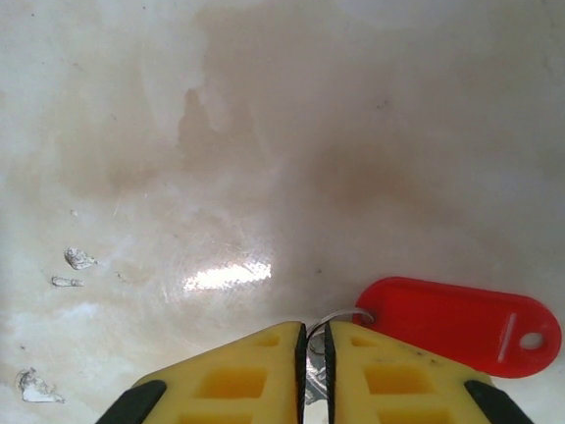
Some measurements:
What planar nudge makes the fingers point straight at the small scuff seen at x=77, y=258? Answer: left 6.9 centimeters, up 0.8 centimeters
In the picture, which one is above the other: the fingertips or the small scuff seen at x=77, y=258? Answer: the small scuff seen at x=77, y=258
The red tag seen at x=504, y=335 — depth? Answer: 9.0 centimeters
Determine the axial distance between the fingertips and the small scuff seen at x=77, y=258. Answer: 2.2 centimeters
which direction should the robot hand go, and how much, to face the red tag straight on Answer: right 4.4 centimeters, up 0.3 centimeters
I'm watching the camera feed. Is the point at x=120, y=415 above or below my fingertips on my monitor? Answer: below
